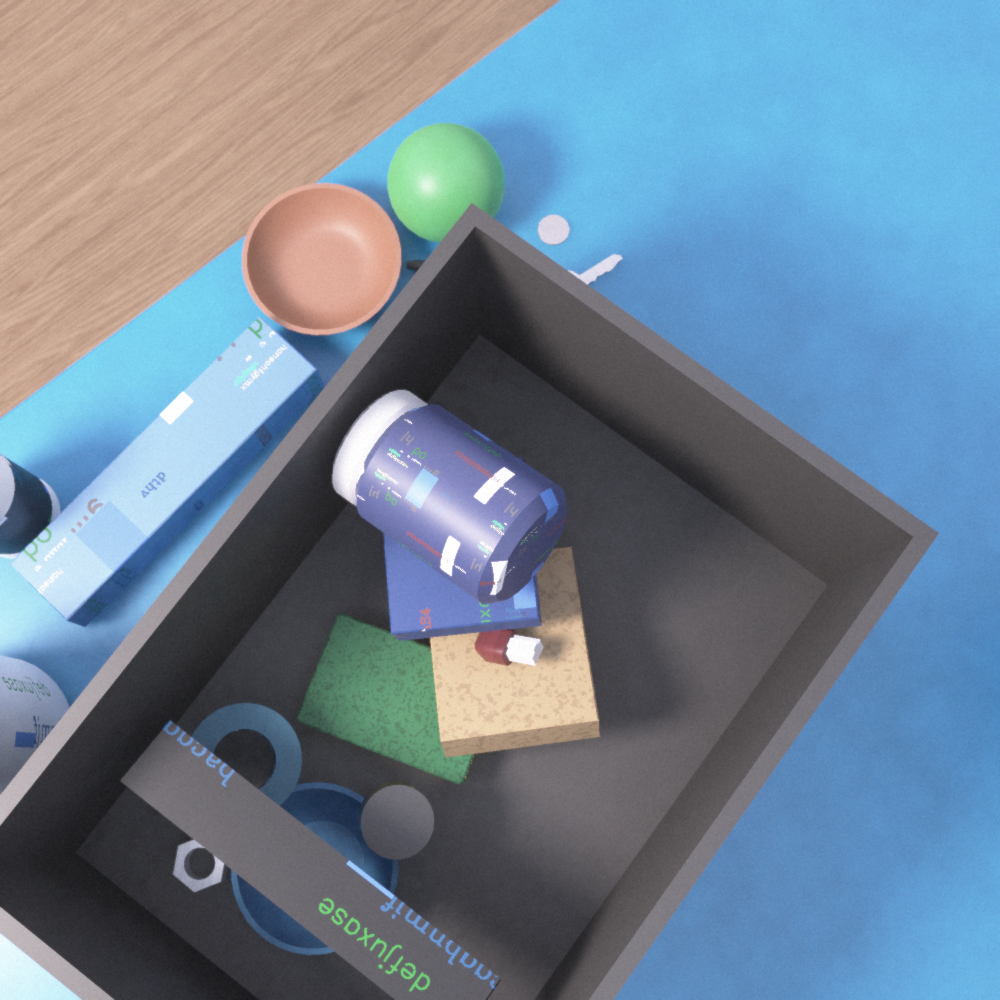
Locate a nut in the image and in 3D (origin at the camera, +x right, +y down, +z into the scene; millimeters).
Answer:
(189, 876), at (-164, 199, 753)

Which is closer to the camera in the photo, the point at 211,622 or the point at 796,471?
the point at 796,471

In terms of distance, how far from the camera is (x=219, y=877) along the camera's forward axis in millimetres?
752

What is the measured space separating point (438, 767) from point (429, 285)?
25.8 centimetres

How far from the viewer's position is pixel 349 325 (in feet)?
2.63

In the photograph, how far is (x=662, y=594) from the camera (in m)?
0.79

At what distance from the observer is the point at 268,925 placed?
73.5 cm

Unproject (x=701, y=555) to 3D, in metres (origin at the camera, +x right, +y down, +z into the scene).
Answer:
(0.113, 0.031, 0.799)

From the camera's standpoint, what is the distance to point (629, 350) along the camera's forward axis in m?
0.67

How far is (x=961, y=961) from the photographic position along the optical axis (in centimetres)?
76.1

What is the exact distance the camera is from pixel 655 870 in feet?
2.19

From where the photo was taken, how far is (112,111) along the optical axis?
5.224ft

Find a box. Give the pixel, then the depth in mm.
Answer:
(303, 873), 652 mm

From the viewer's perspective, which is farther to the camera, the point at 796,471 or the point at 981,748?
the point at 981,748

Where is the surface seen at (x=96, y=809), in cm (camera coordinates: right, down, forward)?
(-21.2, 16.2, 74.6)

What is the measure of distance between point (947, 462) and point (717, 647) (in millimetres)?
171

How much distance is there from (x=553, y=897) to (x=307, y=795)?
14.3 cm

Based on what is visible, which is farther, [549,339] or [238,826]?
[549,339]

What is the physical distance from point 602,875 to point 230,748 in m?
0.21
